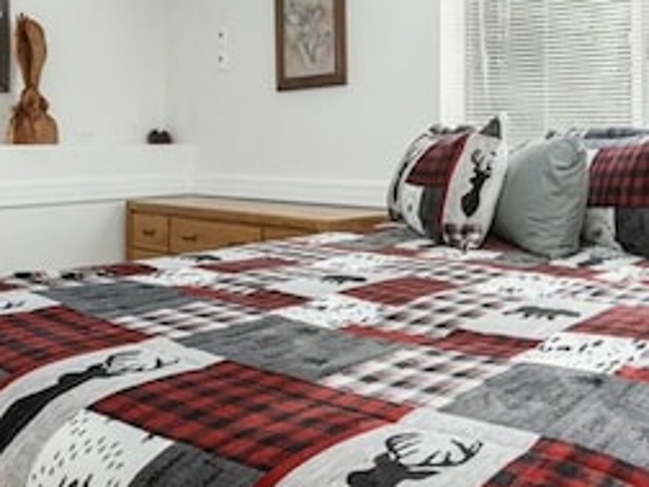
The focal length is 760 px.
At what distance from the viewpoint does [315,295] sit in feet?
6.02

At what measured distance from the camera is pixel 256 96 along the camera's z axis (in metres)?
4.49

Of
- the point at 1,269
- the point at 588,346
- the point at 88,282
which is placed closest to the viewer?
the point at 588,346

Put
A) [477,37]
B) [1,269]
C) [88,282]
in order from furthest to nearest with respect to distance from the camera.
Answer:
[1,269] > [477,37] > [88,282]

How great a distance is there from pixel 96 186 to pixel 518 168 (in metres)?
2.90

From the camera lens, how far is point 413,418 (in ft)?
3.37

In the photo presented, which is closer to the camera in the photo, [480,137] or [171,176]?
[480,137]

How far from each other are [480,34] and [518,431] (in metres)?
2.74

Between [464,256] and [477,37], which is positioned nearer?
[464,256]

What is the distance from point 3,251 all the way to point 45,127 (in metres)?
0.69

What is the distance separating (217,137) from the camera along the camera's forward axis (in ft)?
15.7

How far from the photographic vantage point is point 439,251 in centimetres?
245

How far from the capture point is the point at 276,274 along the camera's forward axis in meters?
2.10

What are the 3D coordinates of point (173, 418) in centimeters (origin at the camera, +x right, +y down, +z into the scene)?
(-19, 23, 110)

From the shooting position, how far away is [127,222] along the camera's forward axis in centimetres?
474

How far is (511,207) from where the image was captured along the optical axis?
2.41 meters

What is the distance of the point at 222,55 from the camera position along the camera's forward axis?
468cm

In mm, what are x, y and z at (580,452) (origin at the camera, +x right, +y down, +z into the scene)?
(297, 237, 875)

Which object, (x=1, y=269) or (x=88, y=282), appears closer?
(x=88, y=282)

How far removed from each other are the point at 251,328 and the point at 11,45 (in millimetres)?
3486

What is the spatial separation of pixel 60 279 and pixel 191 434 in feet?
3.70

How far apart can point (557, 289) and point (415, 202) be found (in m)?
0.92

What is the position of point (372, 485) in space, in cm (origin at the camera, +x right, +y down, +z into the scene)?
(6, 26, 86)
